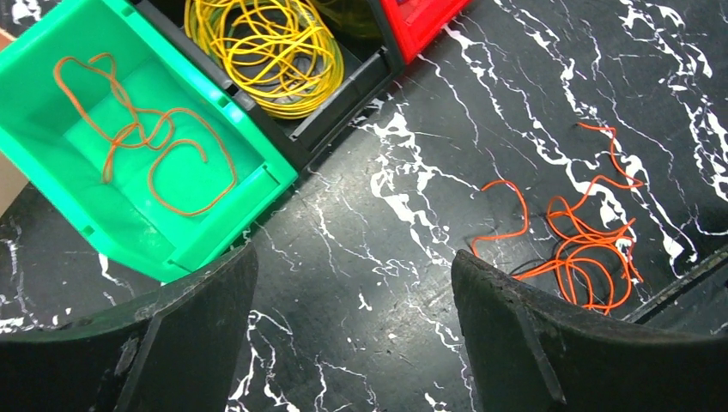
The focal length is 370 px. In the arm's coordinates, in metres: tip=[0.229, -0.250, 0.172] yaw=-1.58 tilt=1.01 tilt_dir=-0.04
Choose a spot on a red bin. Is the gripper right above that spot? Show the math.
Red bin: pixel (418, 17)
Spot straight below the gripper: (344, 256)
Error right in the image: about 0.053 m
Error up in the image: about 0.179 m
Image right, in the arm's axes = (cos(yaw), sin(yaw)) = (cos(-1.58), sin(-1.58)) = (-0.009, -1.000)
Image up, in the arm's axes = (-sin(yaw), cos(yaw)) = (1.000, -0.009)
Move = error right * image right + error up * image up = 0.053 * (-0.009, -1.000) + 0.179 * (1.000, -0.009) = (0.179, -0.055) m
New position = tip + move = (0.229, -0.250) + (0.179, -0.055) = (0.408, -0.305) m
Length of the move = sqrt(0.179^2 + (-0.055)^2) = 0.187 m
Lined up (within 0.02 m)? 0.187 >= 0.02, so no
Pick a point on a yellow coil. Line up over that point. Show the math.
Yellow coil: pixel (266, 38)
Spot straight below the gripper: (344, 256)
Error right in the image: about -0.065 m
Error up in the image: about 0.173 m
Image right, in the arm's axes = (cos(yaw), sin(yaw)) = (cos(-1.58), sin(-1.58)) = (-0.009, -1.000)
Image up, in the arm's axes = (-sin(yaw), cos(yaw)) = (1.000, -0.009)
Move = error right * image right + error up * image up = -0.065 * (-0.009, -1.000) + 0.173 * (1.000, -0.009) = (0.174, 0.063) m
New position = tip + move = (0.229, -0.250) + (0.174, 0.063) = (0.403, -0.187) m
Length of the move = sqrt(0.174^2 + 0.063^2) = 0.185 m
Lined up before the move (within 0.02 m)? 0.185 >= 0.02, so no
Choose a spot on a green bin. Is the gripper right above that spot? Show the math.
Green bin: pixel (160, 242)
Spot straight below the gripper: (344, 256)
Error right in the image: about -0.140 m
Error up in the image: about 0.010 m
Image right, in the arm's axes = (cos(yaw), sin(yaw)) = (cos(-1.58), sin(-1.58)) = (-0.009, -1.000)
Image up, in the arm's axes = (-sin(yaw), cos(yaw)) = (1.000, -0.009)
Move = error right * image right + error up * image up = -0.140 * (-0.009, -1.000) + 0.010 * (1.000, -0.009) = (0.011, 0.140) m
New position = tip + move = (0.229, -0.250) + (0.011, 0.140) = (0.240, -0.110) m
Length of the move = sqrt(0.011^2 + 0.140^2) = 0.140 m
Lined up (within 0.02 m)? 0.140 >= 0.02, so no
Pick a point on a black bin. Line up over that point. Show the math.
Black bin: pixel (301, 137)
Spot straight below the gripper: (344, 256)
Error right in the image: about -0.032 m
Error up in the image: about 0.085 m
Image right, in the arm's axes = (cos(yaw), sin(yaw)) = (cos(-1.58), sin(-1.58)) = (-0.009, -1.000)
Image up, in the arm's axes = (-sin(yaw), cos(yaw)) = (1.000, -0.009)
Move = error right * image right + error up * image up = -0.032 * (-0.009, -1.000) + 0.085 * (1.000, -0.009) = (0.085, 0.031) m
New position = tip + move = (0.229, -0.250) + (0.085, 0.031) = (0.314, -0.219) m
Length of the move = sqrt(0.085^2 + 0.031^2) = 0.090 m
Lined up before the move (within 0.02 m)? 0.090 >= 0.02, so no
